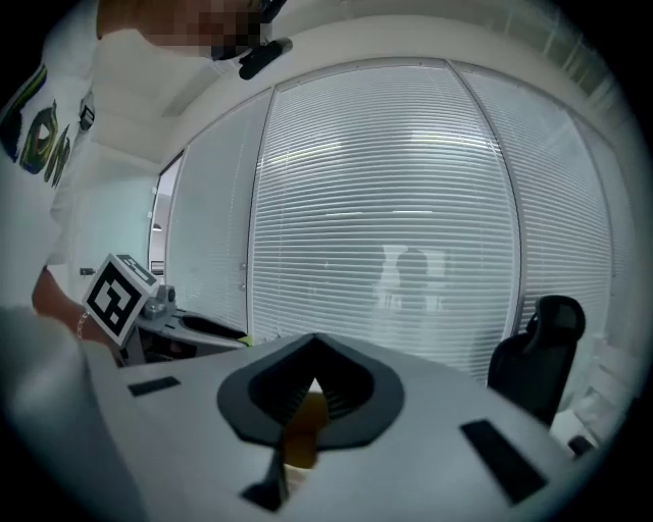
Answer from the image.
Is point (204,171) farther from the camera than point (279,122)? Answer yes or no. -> Yes
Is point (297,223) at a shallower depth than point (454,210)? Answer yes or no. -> No
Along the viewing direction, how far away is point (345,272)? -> Somewhere near 53.0 cm.
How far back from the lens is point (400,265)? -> I'd say 47.2 cm.
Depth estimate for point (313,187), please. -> It's about 57.7 cm away.
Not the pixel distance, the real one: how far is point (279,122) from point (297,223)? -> Around 61.1 cm.
